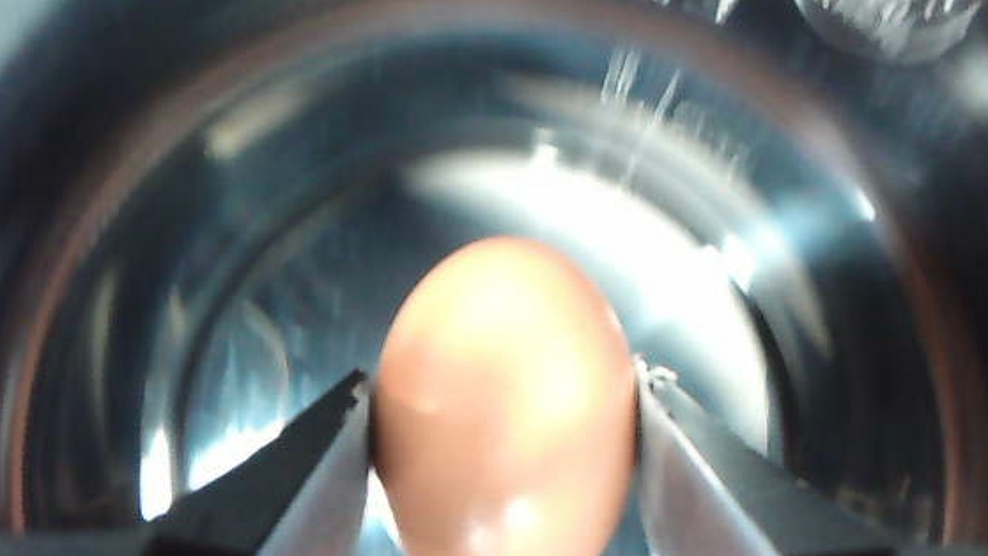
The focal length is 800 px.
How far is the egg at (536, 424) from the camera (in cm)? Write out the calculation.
Physical size ≈ 3.9 cm
Endpoints: (374, 424), (636, 424)
Size in pixels = 636 − 374 = 262 px
Distance = focal length × physical size / size in pixels = 800 × 3.9 / 262 = 11.9 cm
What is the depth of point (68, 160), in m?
0.13
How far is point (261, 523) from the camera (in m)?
0.08
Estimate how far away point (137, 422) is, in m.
0.16
